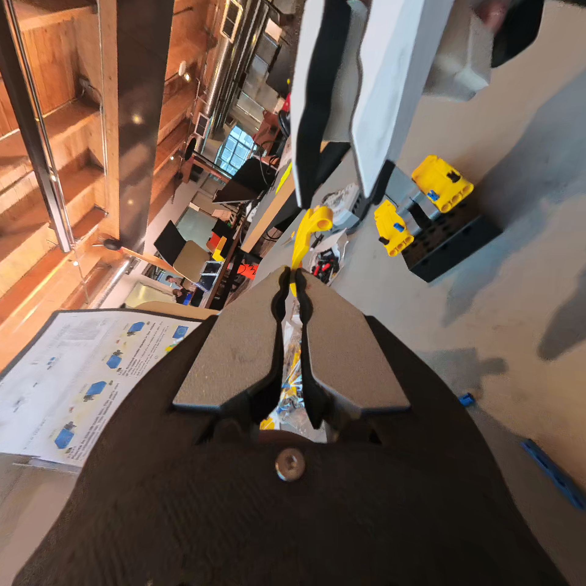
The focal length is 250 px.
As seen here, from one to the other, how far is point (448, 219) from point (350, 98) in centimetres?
10.6

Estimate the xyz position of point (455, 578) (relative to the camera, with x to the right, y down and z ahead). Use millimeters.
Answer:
(25, 43, 37)

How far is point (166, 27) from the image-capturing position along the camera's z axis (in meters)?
2.95

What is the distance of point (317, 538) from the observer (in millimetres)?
41

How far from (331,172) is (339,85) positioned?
0.55 meters

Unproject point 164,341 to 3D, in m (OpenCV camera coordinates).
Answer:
(-0.269, 0.101, 0.513)

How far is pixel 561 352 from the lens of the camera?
115mm

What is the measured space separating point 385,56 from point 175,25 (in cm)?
683.9

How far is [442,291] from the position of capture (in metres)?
0.18

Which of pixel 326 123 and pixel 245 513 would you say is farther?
pixel 326 123

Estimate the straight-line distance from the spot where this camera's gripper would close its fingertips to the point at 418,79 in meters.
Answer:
0.10

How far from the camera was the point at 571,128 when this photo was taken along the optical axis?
0.512 feet

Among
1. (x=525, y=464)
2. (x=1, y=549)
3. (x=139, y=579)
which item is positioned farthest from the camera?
(x=1, y=549)

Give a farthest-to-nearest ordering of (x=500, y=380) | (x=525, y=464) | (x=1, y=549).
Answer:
(x=1, y=549), (x=500, y=380), (x=525, y=464)

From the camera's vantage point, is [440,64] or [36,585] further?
[440,64]

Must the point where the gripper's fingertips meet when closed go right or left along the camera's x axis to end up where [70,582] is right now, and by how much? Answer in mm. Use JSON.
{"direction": "left", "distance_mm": 33}

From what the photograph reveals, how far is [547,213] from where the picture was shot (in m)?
0.15

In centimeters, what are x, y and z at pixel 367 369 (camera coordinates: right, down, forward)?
(2.3, 2.3, 7.4)

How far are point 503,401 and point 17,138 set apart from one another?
4.89 meters

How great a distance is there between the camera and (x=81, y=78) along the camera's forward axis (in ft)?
11.53

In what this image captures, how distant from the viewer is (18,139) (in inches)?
117.67

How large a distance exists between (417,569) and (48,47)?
197.25 inches

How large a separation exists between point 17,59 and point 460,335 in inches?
154.15

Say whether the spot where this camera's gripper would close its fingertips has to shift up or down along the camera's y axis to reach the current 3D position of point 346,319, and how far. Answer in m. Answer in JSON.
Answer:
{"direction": "down", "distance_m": 0.025}

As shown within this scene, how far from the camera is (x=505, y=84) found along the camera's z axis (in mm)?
224

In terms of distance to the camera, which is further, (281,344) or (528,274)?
(528,274)

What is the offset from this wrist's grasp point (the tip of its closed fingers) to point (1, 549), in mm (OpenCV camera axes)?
(-340, 314, 134)
